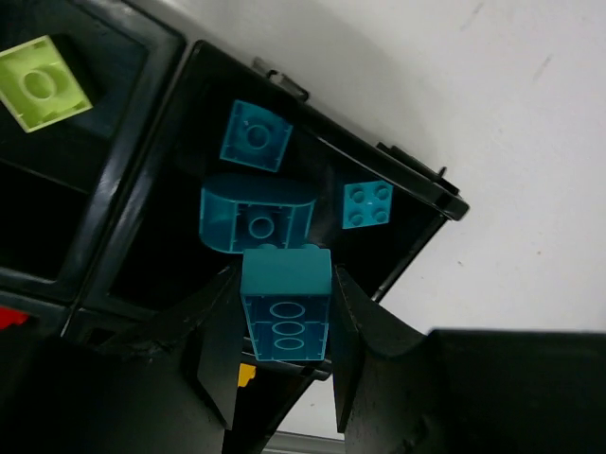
Question: Tell me the distance from the viewpoint to the point at x=206, y=405. Report lengths in mm.
Answer: The camera is 85 mm from the point at x=206, y=405.

Question: Tell me the distance from the viewpoint to the point at x=516, y=54. Report lengths in mm.
Answer: The camera is 228 mm from the point at x=516, y=54.

Question: Tell me the distance from the viewpoint to the point at x=224, y=323. Report lengths in mm.
Answer: The camera is 102 mm from the point at x=224, y=323.

Question: Tell me the distance from the viewpoint to the point at x=599, y=223. Report lengths in mm.
Answer: The camera is 322 mm from the point at x=599, y=223.

Question: Tell me the distance from the viewpoint to the point at x=258, y=43. Report lengths in mm.
Answer: The camera is 194 mm from the point at x=258, y=43.

